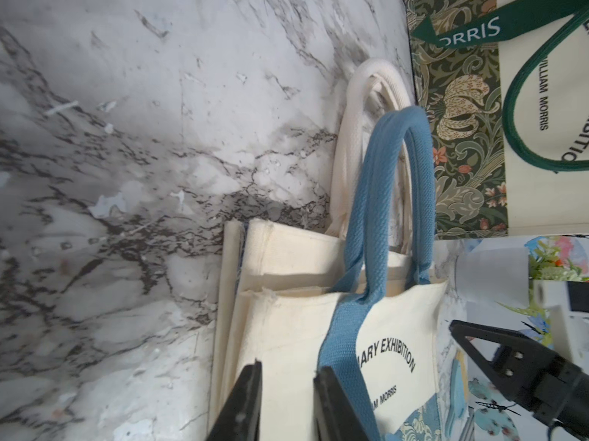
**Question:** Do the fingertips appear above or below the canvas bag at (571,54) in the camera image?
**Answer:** below

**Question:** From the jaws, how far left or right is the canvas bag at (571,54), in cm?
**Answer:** right: 30.2 cm

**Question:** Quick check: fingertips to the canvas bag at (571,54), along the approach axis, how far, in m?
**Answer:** 0.257 m

